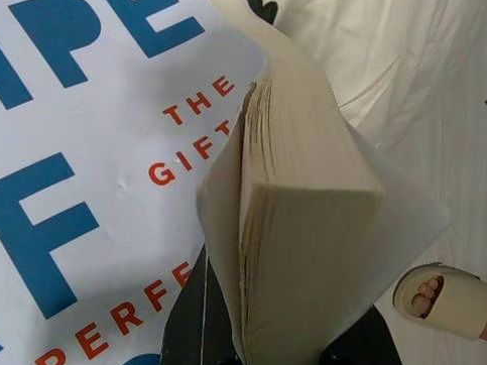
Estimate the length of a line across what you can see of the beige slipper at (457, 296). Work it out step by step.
Real size ≈ 10.6 cm
Opposite edges: (447, 330), (465, 271)
Apparent size = √((465 - 447)² + (330 - 271)²) = 62 px
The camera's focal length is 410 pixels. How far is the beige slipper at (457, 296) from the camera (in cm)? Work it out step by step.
Distance = focal length · real size / apparent size = 410 · 10.6 / 62 = 70.1 cm
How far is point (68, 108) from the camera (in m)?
0.122
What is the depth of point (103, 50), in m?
0.131
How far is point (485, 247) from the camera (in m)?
0.775
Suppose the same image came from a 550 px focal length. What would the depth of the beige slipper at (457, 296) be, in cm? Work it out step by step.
Distance = focal length · real size / apparent size = 550 · 10.6 / 62 = 94.0 cm
